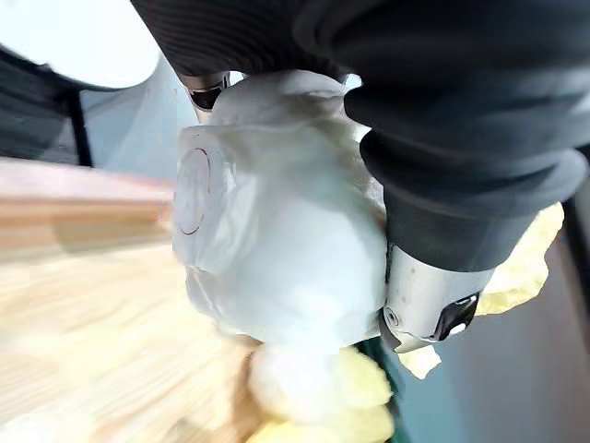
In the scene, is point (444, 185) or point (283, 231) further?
point (283, 231)

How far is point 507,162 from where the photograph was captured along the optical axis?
54 mm

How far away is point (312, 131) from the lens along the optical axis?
0.279 ft

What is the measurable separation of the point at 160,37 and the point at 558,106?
0.097 metres

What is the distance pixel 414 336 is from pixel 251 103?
90 mm

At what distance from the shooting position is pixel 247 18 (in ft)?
0.226

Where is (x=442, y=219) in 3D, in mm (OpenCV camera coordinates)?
(33, -3, 67)

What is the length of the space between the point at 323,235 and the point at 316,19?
5.2 centimetres

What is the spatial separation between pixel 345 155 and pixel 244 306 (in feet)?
0.185

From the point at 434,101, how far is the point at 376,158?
0.019 metres

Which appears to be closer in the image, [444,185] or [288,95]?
[444,185]

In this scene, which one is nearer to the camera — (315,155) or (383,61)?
(383,61)

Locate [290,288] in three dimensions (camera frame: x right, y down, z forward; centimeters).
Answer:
(-0.4, 1.8, 8.7)

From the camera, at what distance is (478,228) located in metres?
0.066

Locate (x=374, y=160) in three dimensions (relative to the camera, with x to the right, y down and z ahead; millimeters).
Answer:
(17, -17, 68)

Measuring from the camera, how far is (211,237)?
0.272 ft

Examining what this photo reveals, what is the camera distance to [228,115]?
9.5 cm

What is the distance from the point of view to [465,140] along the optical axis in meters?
0.052

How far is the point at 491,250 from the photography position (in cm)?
6.9

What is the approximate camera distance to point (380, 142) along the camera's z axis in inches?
2.64
